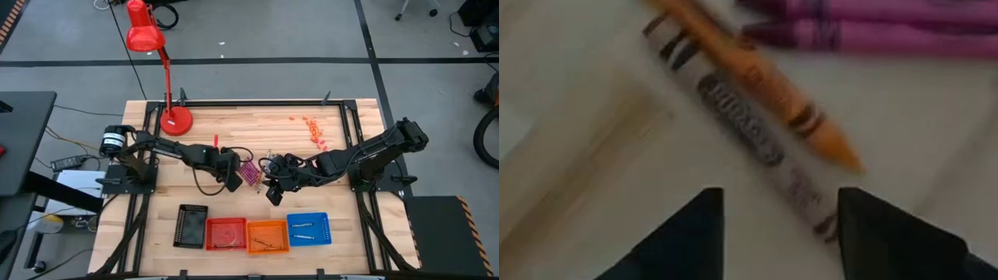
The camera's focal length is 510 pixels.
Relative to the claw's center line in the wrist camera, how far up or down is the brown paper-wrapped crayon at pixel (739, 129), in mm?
9 millimetres up
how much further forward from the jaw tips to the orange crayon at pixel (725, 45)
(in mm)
31 millimetres
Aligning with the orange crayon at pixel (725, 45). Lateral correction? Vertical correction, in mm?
14 millimetres left, 31 millimetres up
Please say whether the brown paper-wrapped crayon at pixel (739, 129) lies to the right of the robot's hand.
no
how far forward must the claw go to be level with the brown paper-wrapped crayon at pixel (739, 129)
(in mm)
28 millimetres
